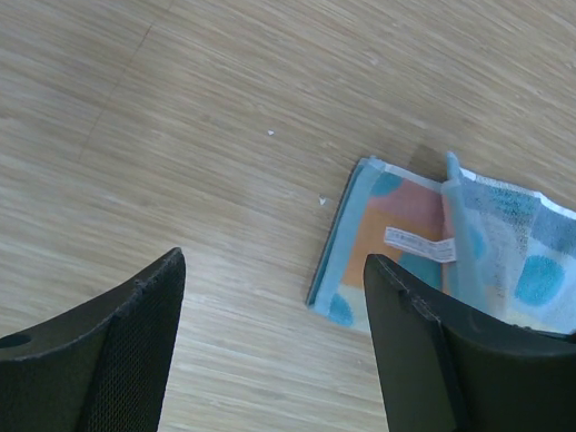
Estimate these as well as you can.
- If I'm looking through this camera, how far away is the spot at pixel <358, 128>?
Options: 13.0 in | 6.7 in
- 13.0 in
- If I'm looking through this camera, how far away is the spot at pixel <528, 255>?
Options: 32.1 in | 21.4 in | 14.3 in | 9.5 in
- 14.3 in
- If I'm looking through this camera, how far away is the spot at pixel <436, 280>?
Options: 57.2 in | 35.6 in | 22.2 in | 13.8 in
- 13.8 in
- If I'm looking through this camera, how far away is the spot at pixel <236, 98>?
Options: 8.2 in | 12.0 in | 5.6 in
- 12.0 in
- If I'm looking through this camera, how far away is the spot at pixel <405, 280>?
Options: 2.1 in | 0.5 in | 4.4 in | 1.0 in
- 4.4 in
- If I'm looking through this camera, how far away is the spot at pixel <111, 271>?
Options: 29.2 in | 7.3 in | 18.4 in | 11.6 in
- 11.6 in
